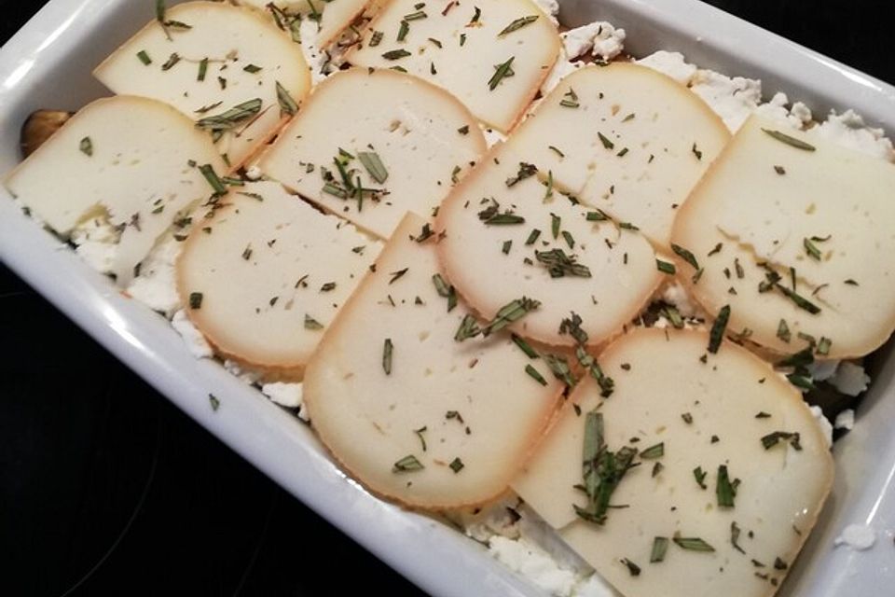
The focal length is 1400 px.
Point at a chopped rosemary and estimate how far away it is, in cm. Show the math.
Position in the image: (790, 140)
Opposite edges: (762, 129), (816, 149)
Size in the image = √((816 − 762)² + (149 − 129)²) = 58 px
Real size ≈ 1.9 cm
Depth = focal length × real size / size in the image = 1400 × 1.9 / 58 = 45.9 cm
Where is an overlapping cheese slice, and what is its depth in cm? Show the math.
Position in the image: (421, 388)
Opposite edges: (360, 287), (488, 497)
Size in the image = √((488 − 360)² + (497 − 287)²) = 246 px
Real size ≈ 7.8 cm
Depth = focal length × real size / size in the image = 1400 × 7.8 / 246 = 44.4 cm
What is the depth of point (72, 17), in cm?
51.6
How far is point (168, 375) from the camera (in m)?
0.456
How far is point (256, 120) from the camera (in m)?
0.499
